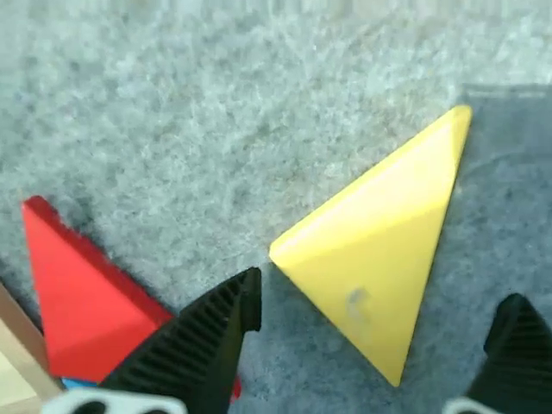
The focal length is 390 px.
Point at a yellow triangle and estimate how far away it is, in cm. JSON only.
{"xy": [359, 254], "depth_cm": 11.7}
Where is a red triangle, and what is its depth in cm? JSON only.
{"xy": [98, 315], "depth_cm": 12.8}
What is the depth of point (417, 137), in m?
0.108
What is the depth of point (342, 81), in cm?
10.6
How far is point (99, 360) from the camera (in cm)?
13.6
